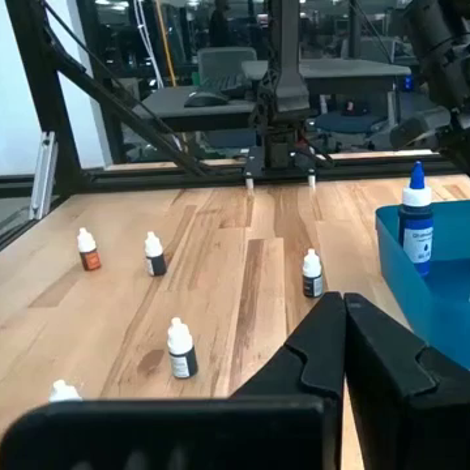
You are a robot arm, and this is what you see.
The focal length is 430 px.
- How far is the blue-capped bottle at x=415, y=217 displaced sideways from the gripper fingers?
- 10.3 cm right.
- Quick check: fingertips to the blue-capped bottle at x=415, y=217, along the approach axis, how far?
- 30.6 cm.
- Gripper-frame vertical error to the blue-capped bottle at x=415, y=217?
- 7.4 cm down.
